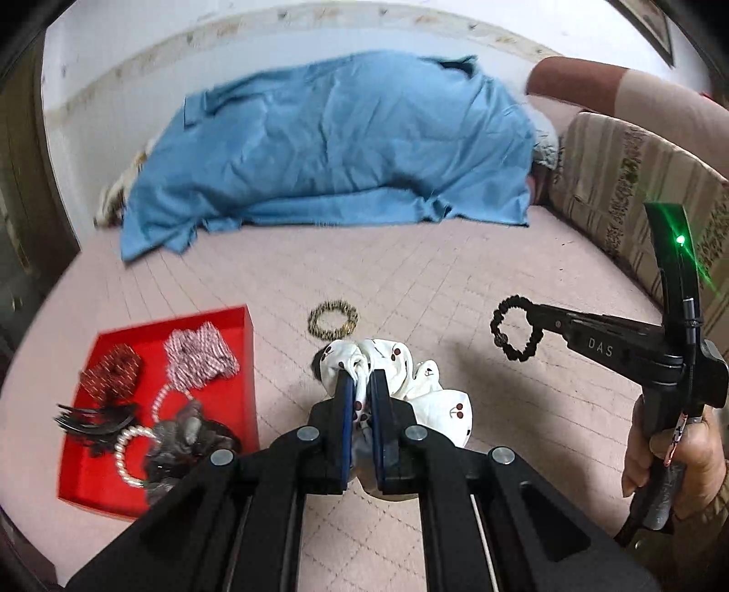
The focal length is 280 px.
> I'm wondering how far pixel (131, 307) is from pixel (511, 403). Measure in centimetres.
54.1 cm
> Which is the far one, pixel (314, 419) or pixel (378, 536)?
pixel (378, 536)
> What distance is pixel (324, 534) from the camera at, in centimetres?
15.7 cm
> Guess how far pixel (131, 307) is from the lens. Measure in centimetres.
33.8 cm
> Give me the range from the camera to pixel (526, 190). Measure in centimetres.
54.8 cm
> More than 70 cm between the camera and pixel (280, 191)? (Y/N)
N
